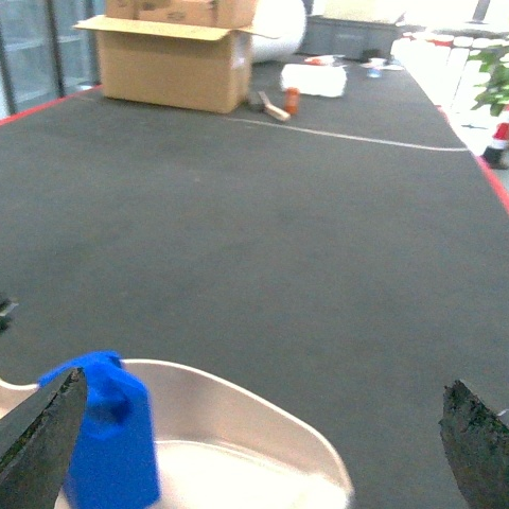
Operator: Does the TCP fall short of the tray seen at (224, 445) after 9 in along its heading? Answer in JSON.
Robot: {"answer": false}
